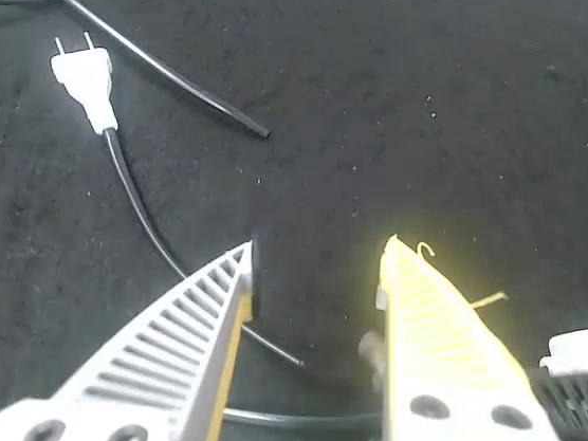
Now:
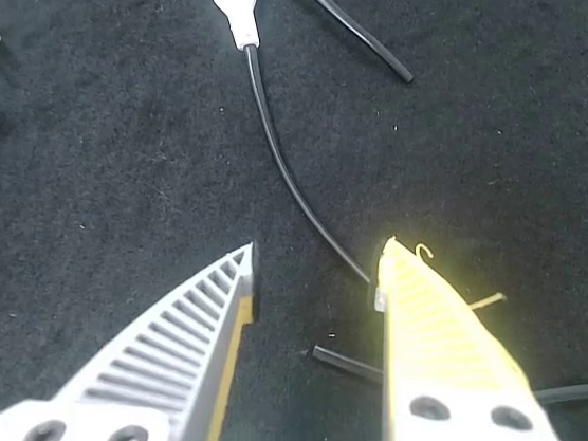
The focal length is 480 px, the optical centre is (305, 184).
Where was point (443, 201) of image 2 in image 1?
[312, 240]
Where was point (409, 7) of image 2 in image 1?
[259, 70]
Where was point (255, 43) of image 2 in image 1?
[114, 127]
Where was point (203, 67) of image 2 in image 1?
[65, 157]
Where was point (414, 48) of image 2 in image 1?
[268, 106]
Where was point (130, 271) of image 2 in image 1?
[10, 371]
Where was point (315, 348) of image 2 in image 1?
hidden
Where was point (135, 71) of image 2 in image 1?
out of view
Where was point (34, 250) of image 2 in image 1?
out of view
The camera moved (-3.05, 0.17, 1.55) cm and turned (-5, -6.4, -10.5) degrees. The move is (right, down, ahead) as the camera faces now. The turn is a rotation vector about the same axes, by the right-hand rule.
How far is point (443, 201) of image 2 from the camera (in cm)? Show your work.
Match in image 1: (312, 240)
Lens distortion: small
With the camera's turn undone = (312, 240) rotated by (5, 6.4, 10.5) degrees = (359, 204)
Shift in x = 359 − 443 = -84 px
Pixels from centre = 359 − 305 = 54 px
Depth = (focal length × move right − pixels from centre × move ahead) ÷ shift = (480 × (-3.05) − 54 × 1.55) ÷ (-84) = (-1464 − 83.7) ÷ (-84) = -1547.7 ÷ (-84) = 18.4 cm
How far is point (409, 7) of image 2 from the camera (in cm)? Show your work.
Match in image 1: (259, 70)
Lens distortion: small
With the camera's turn undone = (259, 70) rotated by (5, 6.4, 10.5) degrees = (338, 23)
Shift in x = 338 − 409 = -71 px
Pixels from centre = 338 − 305 = 33 px
Depth = (focal length × move right − pixels from centre × move ahead) ÷ shift = (480 × (-3.05) − 33 × 1.55) ÷ (-71) = (-1464 − 51.15) ÷ (-71) = -1515.15 ÷ (-71) = 21.3 cm
